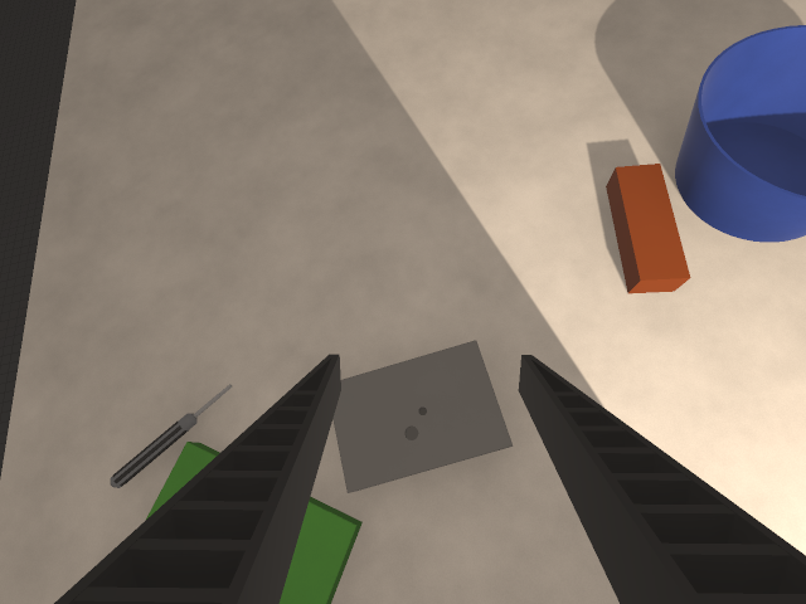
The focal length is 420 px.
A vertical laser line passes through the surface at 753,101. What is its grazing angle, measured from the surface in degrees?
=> about 13°
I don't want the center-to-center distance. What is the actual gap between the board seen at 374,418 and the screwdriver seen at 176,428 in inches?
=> about 3 inches
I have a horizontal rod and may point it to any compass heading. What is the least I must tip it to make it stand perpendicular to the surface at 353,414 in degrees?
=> about 90°
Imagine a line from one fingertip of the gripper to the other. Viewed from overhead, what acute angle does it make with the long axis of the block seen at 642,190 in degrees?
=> about 90°
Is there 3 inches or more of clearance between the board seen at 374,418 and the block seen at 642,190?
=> yes
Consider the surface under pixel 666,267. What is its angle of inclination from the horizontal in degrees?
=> about 0°
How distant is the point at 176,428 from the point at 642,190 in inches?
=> about 15 inches
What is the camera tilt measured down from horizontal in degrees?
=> about 68°
